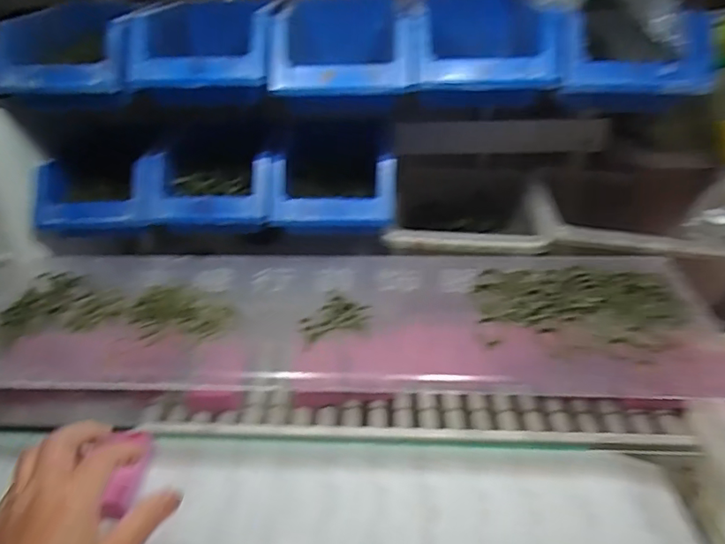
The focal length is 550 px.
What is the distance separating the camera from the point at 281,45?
48.3 centimetres

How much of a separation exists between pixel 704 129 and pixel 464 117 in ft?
0.846

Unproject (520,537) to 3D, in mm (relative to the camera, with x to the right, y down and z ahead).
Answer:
(111, 188, 395)

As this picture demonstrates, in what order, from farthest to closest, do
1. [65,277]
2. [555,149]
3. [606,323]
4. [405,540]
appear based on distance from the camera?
[555,149]
[65,277]
[606,323]
[405,540]

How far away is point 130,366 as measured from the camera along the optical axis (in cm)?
42.6

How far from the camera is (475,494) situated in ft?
1.391

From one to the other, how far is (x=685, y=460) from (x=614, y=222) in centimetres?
33.4

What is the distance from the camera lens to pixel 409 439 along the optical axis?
1.586 feet

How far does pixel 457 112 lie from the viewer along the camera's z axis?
0.673 metres

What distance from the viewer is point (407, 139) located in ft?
2.221

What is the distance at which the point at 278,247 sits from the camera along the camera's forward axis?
0.784 m

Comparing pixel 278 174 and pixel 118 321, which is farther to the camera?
pixel 278 174

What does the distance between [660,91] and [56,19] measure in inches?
24.42

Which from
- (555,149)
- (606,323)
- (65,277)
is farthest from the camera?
(555,149)

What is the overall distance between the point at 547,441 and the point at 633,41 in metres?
0.372

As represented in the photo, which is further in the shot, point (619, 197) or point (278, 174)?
point (619, 197)

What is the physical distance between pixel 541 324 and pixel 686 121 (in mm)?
354

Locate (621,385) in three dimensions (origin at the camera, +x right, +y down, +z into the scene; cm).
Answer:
(18.6, 8.2, 40.6)

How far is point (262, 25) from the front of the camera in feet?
1.592

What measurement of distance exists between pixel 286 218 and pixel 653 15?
1.280 feet

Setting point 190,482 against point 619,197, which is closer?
point 190,482

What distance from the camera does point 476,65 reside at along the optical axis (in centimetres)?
48.2

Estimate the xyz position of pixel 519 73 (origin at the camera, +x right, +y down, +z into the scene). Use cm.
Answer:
(13.5, -17.2, 47.8)
